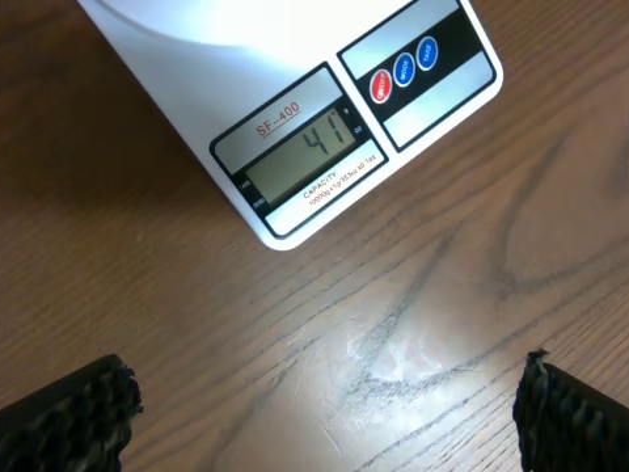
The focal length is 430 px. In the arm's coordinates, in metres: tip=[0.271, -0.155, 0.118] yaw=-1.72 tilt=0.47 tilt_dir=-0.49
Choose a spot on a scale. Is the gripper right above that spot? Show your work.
Scale: pixel (307, 89)
Where the gripper would land: (285, 298)
Gap right in the picture ≈ 0.007 m
Gap up in the picture ≈ 0.100 m
Picture right, in the arm's axes = (cos(yaw), sin(yaw)) = (cos(-1.72), sin(-1.72)) = (-0.149, -0.989)
Picture up, in the arm's axes = (-sin(yaw), cos(yaw)) = (0.989, -0.149)
Move = gap right × picture right + gap up × picture up = 0.007 × (-0.149, -0.989) + 0.100 × (0.989, -0.149) = (0.098, -0.022) m
Target = tip + move = (0.271, -0.155) + (0.098, -0.022) = (0.369, -0.177) m
Distance to move = √(0.098² + (-0.022)²) = 0.100 m
Lined up (within 0.02 m)? 0.100 ≥ 0.02, so no
